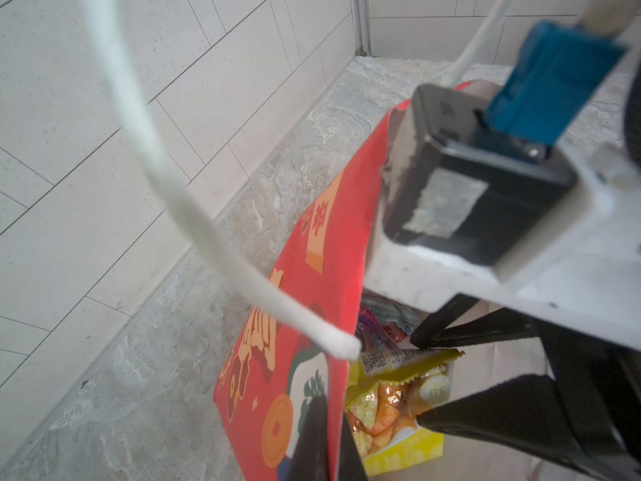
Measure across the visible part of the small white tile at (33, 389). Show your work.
Actual size ≈ 8.1 cm
Edge pixels: (14, 372), (53, 408)
Size in the image = sqrt((53 - 14)^2 + (408 - 372)^2) = 53 px
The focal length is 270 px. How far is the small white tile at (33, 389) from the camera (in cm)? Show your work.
Depth = focal length * actual size / size in the image = 270 * 8.1 / 53 = 41.3 cm
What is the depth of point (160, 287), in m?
0.473
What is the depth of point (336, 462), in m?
0.063
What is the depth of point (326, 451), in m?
0.068
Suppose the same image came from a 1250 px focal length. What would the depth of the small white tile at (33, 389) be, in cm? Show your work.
Depth = focal length * actual size / size in the image = 1250 * 8.1 / 53 = 191.0 cm
